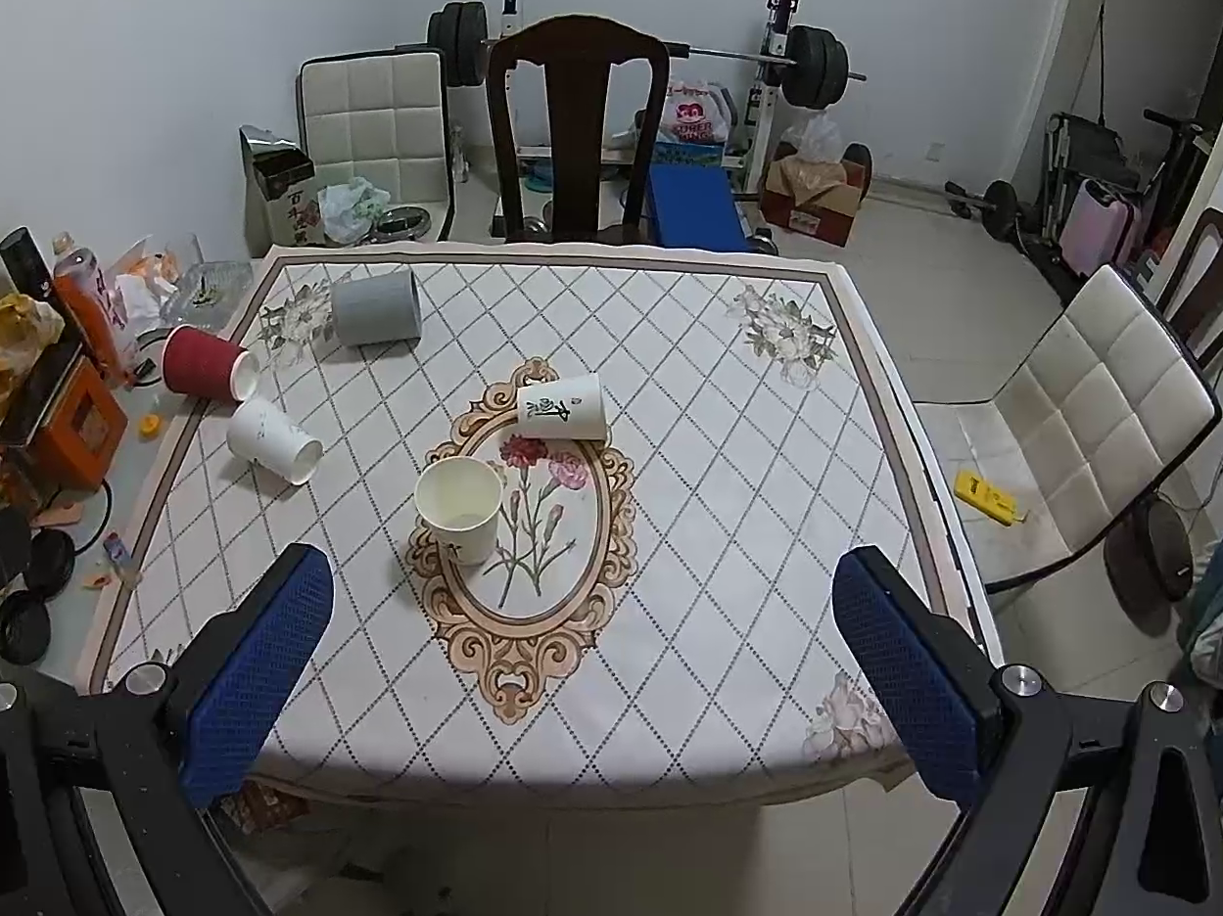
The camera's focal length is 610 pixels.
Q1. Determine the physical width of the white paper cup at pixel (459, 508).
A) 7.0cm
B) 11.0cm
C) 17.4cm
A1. A

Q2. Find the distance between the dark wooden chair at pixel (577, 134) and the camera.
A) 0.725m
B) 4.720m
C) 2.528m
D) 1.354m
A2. D

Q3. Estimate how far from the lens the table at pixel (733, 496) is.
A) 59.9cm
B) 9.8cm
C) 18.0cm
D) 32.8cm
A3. A

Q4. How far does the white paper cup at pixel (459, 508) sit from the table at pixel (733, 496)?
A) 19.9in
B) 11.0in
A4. B

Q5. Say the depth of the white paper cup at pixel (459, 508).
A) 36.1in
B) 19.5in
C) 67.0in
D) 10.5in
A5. B

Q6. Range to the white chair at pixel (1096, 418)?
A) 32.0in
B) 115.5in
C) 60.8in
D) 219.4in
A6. A

